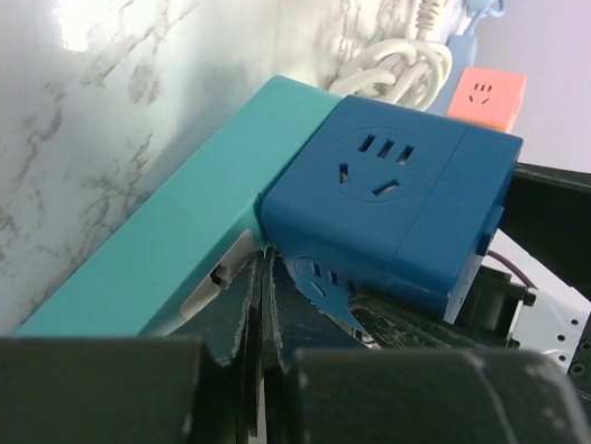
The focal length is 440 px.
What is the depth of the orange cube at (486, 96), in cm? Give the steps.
Physical span ~ 6.2 cm
Endpoints: (456, 88), (520, 105)
Span in the image = sqrt((520 - 456)**2 + (105 - 88)**2) = 66 px
Depth = focal length * physical span / span in the image = 440 * 6.2 / 66 = 41.3 cm
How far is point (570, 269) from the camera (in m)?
0.16
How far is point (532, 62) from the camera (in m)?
0.63
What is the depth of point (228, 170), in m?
0.14
